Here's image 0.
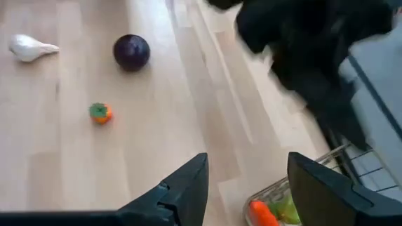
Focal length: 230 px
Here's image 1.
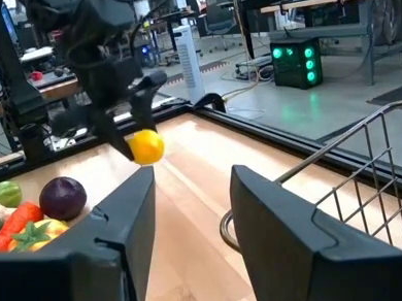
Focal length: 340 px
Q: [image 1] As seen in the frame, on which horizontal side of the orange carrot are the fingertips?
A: Right
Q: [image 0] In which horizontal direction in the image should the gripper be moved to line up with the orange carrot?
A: Right
